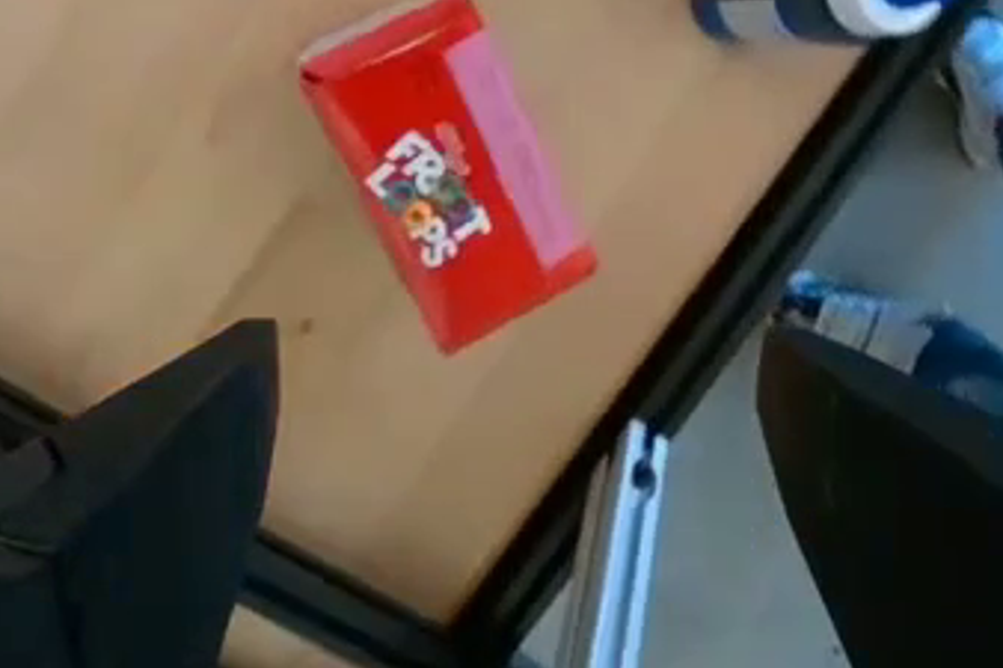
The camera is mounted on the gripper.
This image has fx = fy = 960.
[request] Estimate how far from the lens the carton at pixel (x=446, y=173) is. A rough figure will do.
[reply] Around 8 inches.
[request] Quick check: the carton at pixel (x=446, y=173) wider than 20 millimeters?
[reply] Yes.
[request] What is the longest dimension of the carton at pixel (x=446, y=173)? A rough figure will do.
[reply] Around 3 inches.
